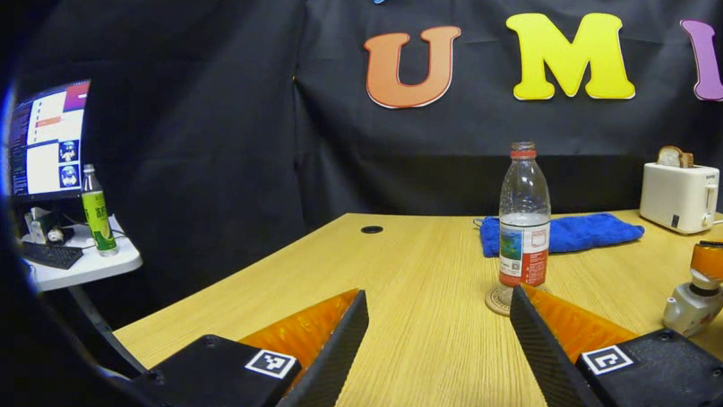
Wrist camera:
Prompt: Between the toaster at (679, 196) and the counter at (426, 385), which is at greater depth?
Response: The toaster

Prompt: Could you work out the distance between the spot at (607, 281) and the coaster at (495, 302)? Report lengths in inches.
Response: About 6.8 inches

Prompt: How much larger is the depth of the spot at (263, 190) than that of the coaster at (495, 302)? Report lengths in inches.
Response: About 21.6 inches

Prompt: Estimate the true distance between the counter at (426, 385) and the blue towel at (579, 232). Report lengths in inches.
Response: About 17.1 inches

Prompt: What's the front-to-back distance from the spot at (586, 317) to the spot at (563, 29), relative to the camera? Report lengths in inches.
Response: About 15.4 inches

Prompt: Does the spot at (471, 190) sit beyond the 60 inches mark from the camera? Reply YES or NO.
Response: NO

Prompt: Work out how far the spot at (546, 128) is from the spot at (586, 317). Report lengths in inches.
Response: About 25.8 inches

